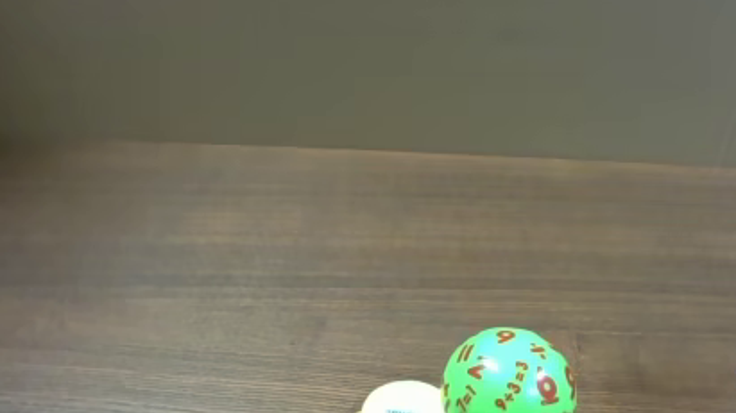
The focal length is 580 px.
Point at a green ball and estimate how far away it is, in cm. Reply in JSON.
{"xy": [509, 379], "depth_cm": 26.2}
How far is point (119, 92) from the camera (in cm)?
61.6
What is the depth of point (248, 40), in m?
0.574
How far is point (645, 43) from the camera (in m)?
0.546
